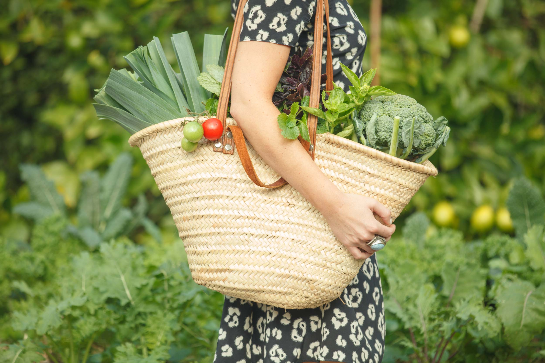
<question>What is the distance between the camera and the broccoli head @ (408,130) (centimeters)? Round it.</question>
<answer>95</answer>
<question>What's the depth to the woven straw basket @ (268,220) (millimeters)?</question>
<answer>968</answer>
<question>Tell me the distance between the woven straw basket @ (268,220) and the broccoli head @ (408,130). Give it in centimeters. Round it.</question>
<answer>25</answer>
